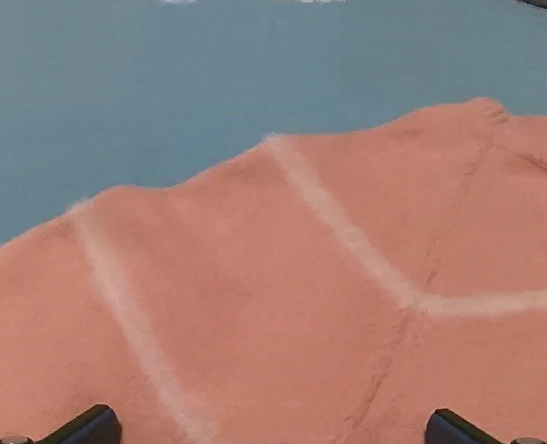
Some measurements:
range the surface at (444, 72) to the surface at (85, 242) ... 12 inches
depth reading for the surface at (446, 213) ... 8 inches
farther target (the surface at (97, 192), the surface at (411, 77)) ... the surface at (411, 77)
